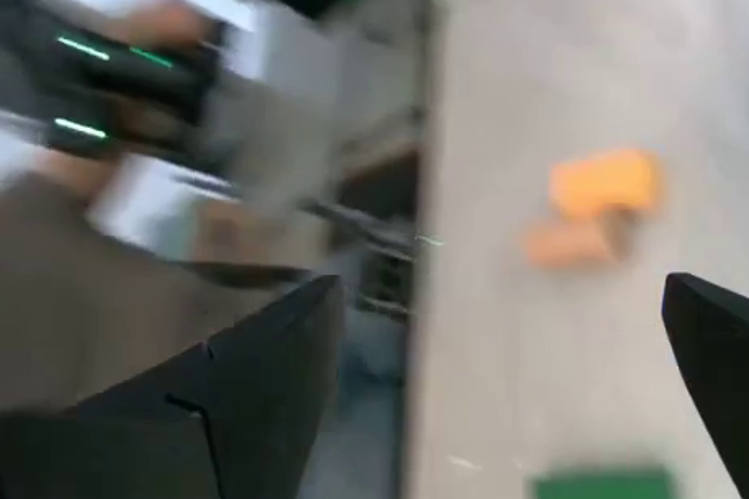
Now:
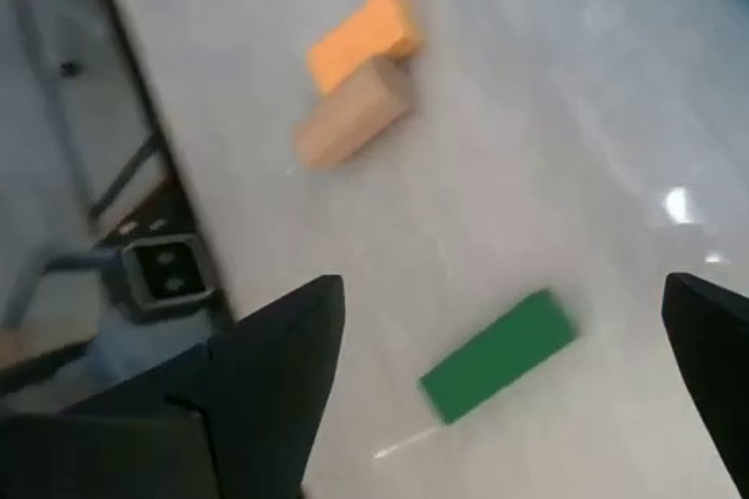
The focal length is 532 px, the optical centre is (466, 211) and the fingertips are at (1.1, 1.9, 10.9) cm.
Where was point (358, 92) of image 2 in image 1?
[583, 228]
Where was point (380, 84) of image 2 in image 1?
[598, 230]
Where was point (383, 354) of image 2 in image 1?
[516, 445]
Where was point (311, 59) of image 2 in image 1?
[555, 180]
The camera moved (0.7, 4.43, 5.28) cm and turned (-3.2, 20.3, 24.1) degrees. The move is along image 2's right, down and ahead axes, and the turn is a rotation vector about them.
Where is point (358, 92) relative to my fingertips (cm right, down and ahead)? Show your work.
Match in image 1: (583, 228)
Lens distortion: small
With the camera's turn undone = (583, 228) rotated by (3.2, -20.3, -24.1) degrees = (388, 189)
Disparity in y = 189 - 92 = 97 px
Pixels from centre = 189 - 211 = -22 px
Depth = (focal length * move down - pixels from centre * move ahead) / disparity = (532 * 4.43 - (-22) * 5.28) / 97 = (2356.76 - (-116.16)) / 97 = 2472.92 / 97 = 25.5 cm
Right of the camera = (x - centre x) * depth / focal length = (358 - 466) * 25.5 / 532 = -5.2 cm
Down from the camera = (y - centre y) * depth / focal length = (92 - 211) * 25.5 / 532 = -5.7 cm
Offset = (right, down, depth) - fingertips = (-5.2, -5.7, 25.5) - (1.1, 1.9, 10.9) = (-6.3, -7.6, 14.6) cm
Between the fingers? no
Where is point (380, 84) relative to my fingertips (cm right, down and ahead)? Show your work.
Match in image 1: (598, 230)
Lens distortion: small
With the camera's turn undone = (598, 230) rotated by (3.2, -20.3, -24.1) degrees = (402, 185)
Disparity in y = 185 - 84 = 101 px
Pixels from centre = 185 - 211 = -26 px
Depth = (focal length * move down - pixels from centre * move ahead) / disparity = (532 * 4.43 - (-26) * 5.28) / 101 = (2356.76 - (-137.28)) / 101 = 2494.04 / 101 = 24.7 cm
Right of the camera = (x - centre x) * depth / focal length = (380 - 466) * 24.7 / 532 = -4.0 cm
Down from the camera = (y - centre y) * depth / focal length = (84 - 211) * 24.7 / 532 = -5.9 cm
Offset = (right, down, depth) - fingertips = (-4.0, -5.9, 24.7) - (1.1, 1.9, 10.9) = (-5.1, -7.8, 13.8) cm
Between the fingers? no
